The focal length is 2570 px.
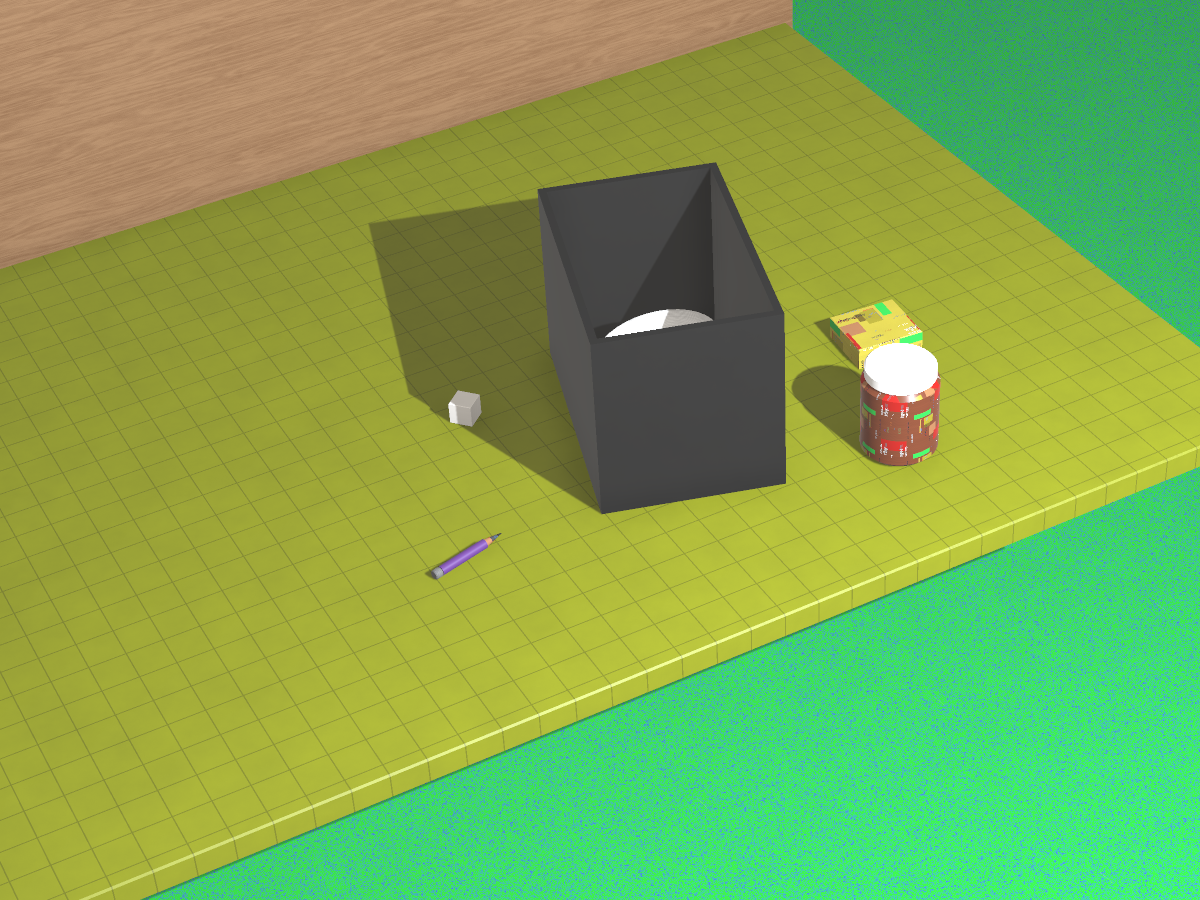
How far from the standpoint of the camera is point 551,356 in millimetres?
2930

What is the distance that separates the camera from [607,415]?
103.40 inches

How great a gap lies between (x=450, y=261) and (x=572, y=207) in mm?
320

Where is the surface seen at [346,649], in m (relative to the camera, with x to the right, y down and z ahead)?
(-0.252, 0.199, 2.558)

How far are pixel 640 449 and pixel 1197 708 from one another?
121.9cm

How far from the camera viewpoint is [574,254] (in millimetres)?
2852

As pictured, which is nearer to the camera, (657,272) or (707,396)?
(707,396)

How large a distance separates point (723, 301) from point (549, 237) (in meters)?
0.23

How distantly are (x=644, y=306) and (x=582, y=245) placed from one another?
0.12 m

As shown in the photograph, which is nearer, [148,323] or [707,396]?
[707,396]

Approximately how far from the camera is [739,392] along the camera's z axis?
2.64 m

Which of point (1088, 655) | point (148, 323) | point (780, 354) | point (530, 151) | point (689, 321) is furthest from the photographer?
point (1088, 655)

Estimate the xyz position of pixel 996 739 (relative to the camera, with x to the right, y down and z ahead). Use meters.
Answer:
(0.540, 0.394, 3.503)

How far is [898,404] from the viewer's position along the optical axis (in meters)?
2.68

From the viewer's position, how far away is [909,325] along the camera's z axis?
114.01 inches

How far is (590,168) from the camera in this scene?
10.644 feet

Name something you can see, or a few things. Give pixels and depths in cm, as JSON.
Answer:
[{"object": "block", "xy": [464, 408], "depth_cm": 282.1}, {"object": "box", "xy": [873, 330], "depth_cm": 289.2}]

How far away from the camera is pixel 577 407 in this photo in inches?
108.72
